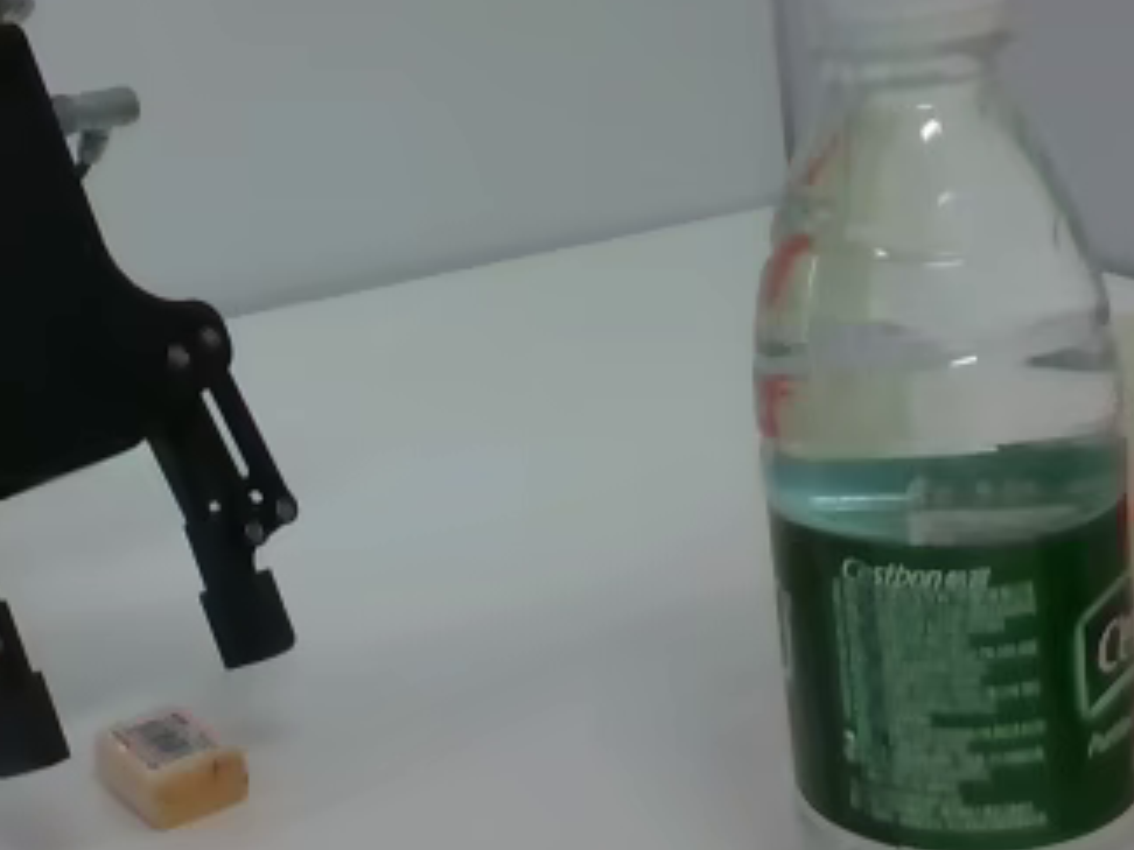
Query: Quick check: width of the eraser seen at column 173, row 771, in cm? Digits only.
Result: 2.8
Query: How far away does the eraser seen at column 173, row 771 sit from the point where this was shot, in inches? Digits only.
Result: 17.7
